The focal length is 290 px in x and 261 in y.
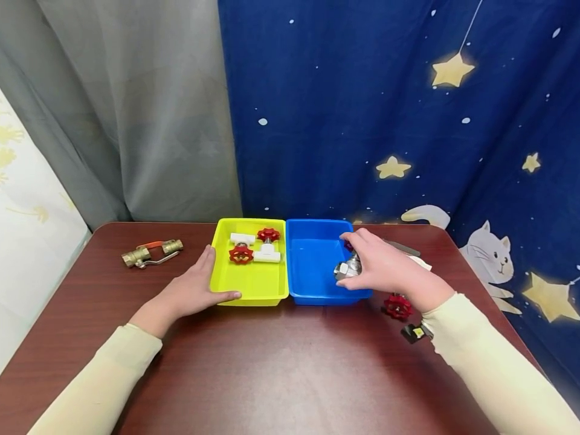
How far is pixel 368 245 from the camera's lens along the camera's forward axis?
1.664ft

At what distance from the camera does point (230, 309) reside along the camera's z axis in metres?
0.613

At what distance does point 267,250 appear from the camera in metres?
0.703

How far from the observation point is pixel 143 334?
17.37 inches

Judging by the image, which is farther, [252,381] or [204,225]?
[204,225]

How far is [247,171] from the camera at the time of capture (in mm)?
693

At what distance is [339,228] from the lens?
0.751 meters

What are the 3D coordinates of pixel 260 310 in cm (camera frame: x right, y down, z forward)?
(-6.3, 22.3, 61.8)

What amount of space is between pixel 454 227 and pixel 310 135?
21.31 inches

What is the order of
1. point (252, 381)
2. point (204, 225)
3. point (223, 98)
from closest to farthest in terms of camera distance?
point (252, 381) → point (223, 98) → point (204, 225)

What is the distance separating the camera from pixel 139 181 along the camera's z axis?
2.404ft

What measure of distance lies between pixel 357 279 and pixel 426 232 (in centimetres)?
45.4

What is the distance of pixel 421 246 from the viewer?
2.577ft

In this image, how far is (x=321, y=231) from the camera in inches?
29.50

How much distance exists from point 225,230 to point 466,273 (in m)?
0.624

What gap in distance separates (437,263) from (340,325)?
1.073ft

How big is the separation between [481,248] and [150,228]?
33.82 inches

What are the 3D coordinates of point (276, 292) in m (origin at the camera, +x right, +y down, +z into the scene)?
(-0.031, 0.188, 0.641)

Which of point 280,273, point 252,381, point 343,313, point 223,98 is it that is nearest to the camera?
point 252,381

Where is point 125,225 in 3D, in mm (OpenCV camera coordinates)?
(-463, 25, 793)

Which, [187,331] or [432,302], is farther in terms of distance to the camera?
[187,331]

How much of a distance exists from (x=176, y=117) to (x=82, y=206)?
0.373 meters

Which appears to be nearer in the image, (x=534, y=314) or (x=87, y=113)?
(x=534, y=314)
